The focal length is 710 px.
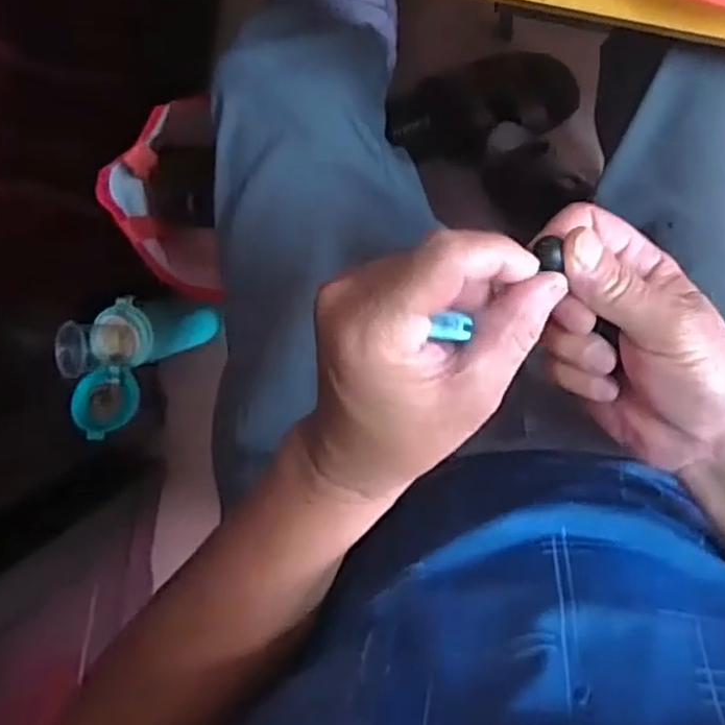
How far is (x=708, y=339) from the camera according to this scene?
275mm

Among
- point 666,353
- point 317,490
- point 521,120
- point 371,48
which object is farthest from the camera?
point 521,120

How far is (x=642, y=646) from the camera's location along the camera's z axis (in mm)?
294

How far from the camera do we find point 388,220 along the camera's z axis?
53.8cm

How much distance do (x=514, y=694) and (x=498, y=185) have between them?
592 mm

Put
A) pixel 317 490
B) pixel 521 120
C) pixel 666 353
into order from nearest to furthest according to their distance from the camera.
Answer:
pixel 666 353 < pixel 317 490 < pixel 521 120

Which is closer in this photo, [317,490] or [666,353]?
[666,353]

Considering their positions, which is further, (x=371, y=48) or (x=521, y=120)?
(x=521, y=120)

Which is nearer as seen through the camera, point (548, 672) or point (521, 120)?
point (548, 672)

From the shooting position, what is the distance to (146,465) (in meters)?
0.847

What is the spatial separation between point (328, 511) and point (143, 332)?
47.0 cm

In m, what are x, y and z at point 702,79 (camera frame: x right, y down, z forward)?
(0.198, -0.163, 0.370)

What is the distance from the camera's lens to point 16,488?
0.699m

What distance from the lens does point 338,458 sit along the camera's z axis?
1.028 feet

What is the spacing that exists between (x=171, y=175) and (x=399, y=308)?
0.617 meters

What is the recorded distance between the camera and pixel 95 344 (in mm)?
736

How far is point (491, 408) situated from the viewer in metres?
0.294

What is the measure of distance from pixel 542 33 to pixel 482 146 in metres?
0.168

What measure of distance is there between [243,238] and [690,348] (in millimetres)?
342

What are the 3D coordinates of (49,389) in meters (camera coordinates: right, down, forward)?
(-0.272, 0.016, 0.709)

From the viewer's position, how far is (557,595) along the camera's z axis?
31.2 centimetres

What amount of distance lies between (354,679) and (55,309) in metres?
0.500

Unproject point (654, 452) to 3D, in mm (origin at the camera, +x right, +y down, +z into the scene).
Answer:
(131, 39, 314)
